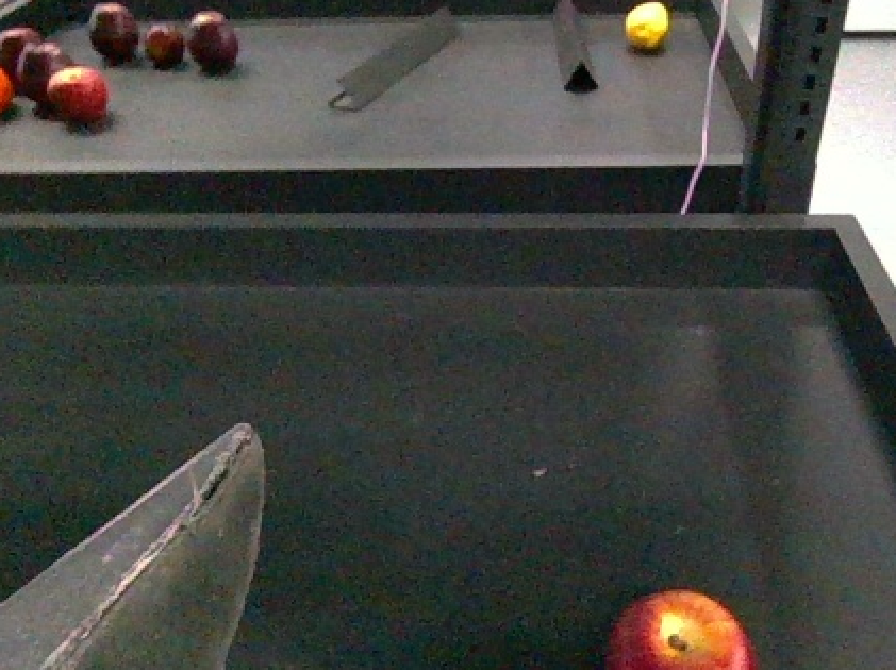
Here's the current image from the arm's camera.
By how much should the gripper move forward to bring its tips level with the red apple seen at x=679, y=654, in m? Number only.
0.208
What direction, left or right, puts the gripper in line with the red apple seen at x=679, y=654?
right
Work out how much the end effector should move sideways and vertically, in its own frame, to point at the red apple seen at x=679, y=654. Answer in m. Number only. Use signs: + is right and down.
(0.065, 0.328)
